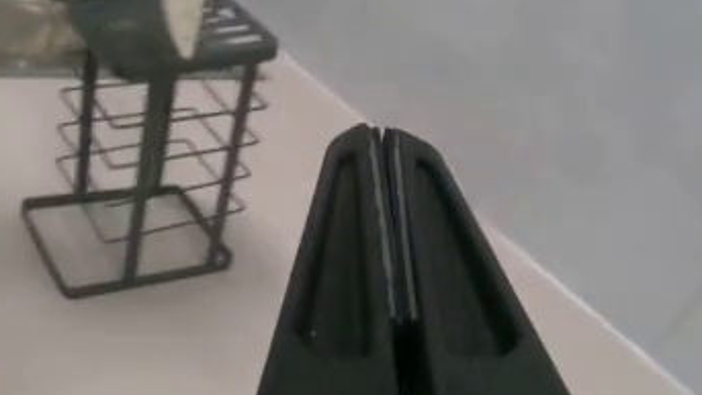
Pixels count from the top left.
depth from camera for the spot at pixel [82, 377]
Answer: About 0.471 m
What's the distance from my viewpoint to the spot at pixel [179, 226]?
Answer: About 0.647 m
If I'm looking through this camera, how far away is the spot at pixel [692, 11]?
Answer: About 0.644 m
Measure the straight-line distance from the spot at pixel [635, 70] to the spot at pixel [25, 252].
Answer: About 0.606 m
Work out how far the spot at pixel [179, 226] is from the spot at pixel [692, 11].
Answer: About 0.537 m
Camera-to-spot at pixel [635, 70] range?
Answer: About 0.691 m
